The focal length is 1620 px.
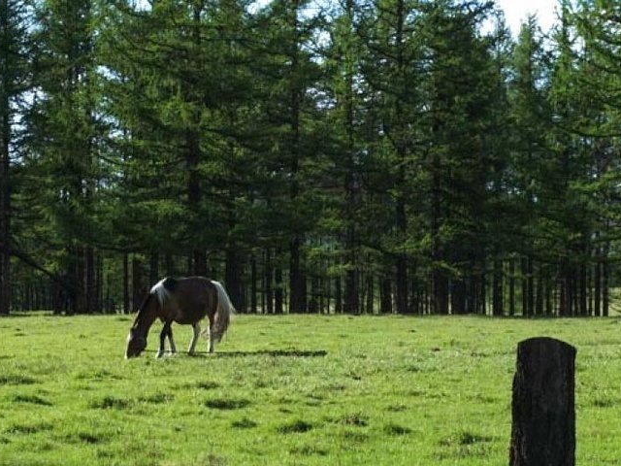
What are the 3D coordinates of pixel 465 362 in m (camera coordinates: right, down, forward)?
(2.95, 2.47, 30.90)

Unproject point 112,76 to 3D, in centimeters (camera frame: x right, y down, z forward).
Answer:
(-924, -730, 7569)

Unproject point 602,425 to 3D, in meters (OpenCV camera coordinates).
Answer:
(3.47, 2.29, 19.29)

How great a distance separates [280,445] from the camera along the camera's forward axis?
17.0m

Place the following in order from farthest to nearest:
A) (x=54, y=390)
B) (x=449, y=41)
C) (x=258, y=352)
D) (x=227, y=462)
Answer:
(x=449, y=41) → (x=258, y=352) → (x=54, y=390) → (x=227, y=462)

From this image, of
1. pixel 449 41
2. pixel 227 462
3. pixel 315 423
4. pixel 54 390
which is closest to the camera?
pixel 227 462

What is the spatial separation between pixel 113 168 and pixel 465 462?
62606 mm

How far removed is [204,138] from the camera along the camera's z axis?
72911mm

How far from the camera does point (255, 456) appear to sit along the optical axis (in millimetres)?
15879

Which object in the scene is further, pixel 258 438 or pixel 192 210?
pixel 192 210

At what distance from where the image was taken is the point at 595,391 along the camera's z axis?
2399 cm

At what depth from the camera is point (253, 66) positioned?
75.3 meters

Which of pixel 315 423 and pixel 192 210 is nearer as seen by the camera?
pixel 315 423

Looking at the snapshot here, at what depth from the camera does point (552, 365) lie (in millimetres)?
9287

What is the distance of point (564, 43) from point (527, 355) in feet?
219

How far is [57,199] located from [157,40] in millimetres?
12570

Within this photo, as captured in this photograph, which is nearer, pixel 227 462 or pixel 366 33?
pixel 227 462

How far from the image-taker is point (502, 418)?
795 inches

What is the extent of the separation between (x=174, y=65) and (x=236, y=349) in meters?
35.9

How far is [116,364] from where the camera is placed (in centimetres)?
2976

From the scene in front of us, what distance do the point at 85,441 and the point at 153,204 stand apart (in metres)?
54.4

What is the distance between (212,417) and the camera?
19759 mm

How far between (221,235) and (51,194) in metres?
10.8
